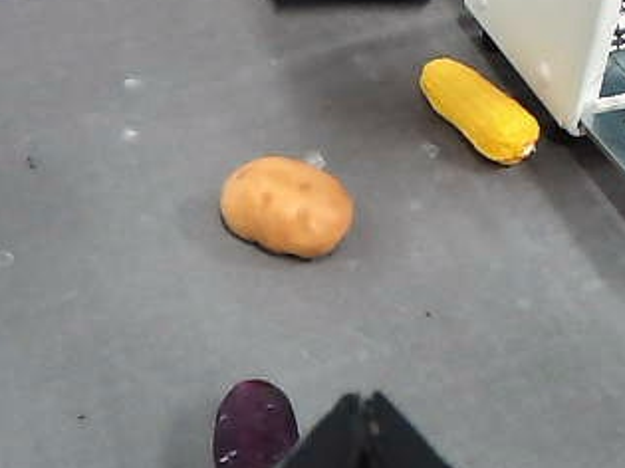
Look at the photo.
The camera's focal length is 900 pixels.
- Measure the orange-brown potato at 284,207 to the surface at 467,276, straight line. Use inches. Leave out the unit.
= 5.0
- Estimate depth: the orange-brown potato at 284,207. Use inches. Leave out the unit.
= 22.4
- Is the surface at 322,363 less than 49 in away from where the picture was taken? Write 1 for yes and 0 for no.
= 1
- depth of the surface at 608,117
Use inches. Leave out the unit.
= 25.0
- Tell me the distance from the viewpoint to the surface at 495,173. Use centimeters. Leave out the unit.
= 65.9
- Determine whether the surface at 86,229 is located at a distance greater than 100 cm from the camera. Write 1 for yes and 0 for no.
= 0
